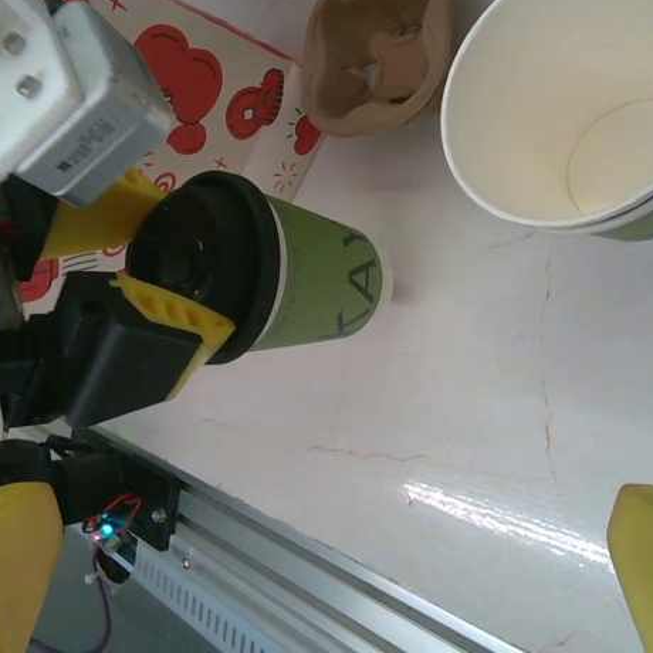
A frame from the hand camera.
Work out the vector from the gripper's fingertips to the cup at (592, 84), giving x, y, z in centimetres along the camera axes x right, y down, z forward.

(11.4, -13.2, 14.5)

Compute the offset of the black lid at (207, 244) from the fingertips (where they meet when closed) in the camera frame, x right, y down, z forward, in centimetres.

(-5.1, -6.2, 13.9)

